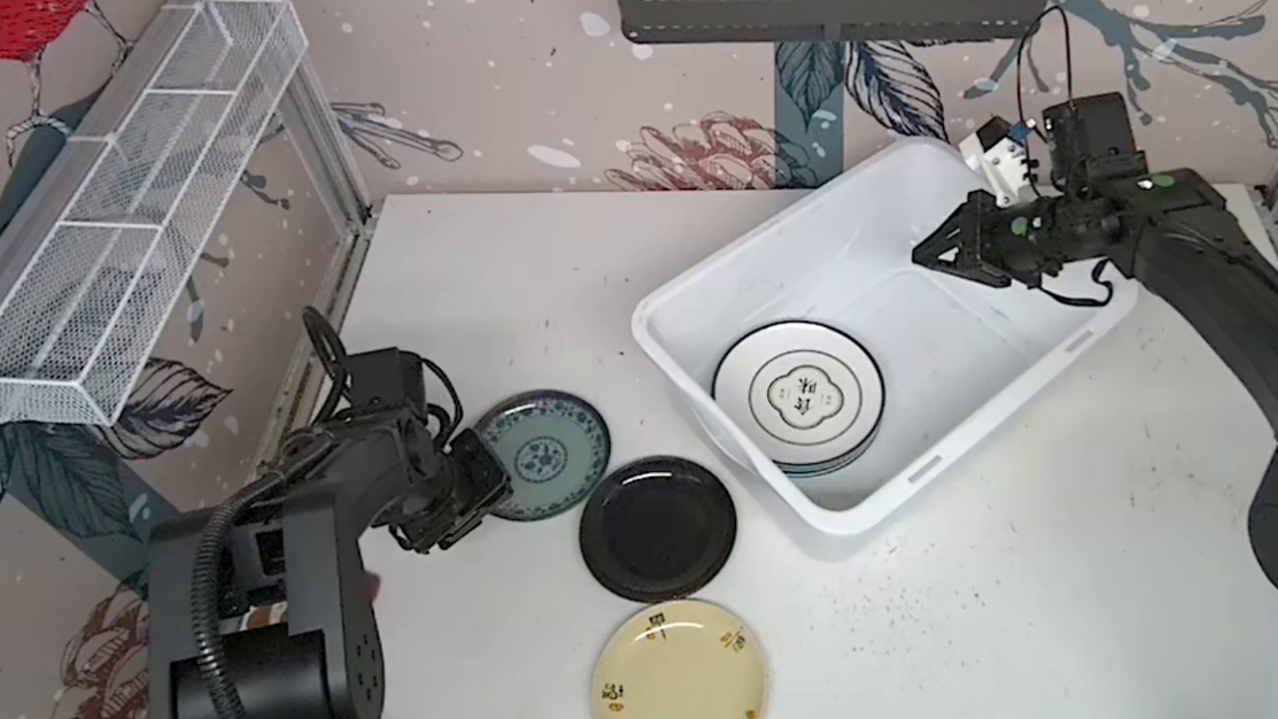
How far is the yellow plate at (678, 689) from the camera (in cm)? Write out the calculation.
Actual size ≈ 15.5 cm
Endpoints: (589, 689), (767, 689)
Size in pixels = 767 - 589 = 178 px
Focal length ≈ 980 px
Distance from the camera = focal length * actual size / size in pixels = 980 * 15.5 / 178 = 85.3 cm
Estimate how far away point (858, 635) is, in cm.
88.7
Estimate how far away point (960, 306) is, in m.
1.128
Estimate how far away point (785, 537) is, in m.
0.943
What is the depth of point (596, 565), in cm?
91.2
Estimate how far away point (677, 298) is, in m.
0.960
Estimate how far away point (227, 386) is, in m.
1.012
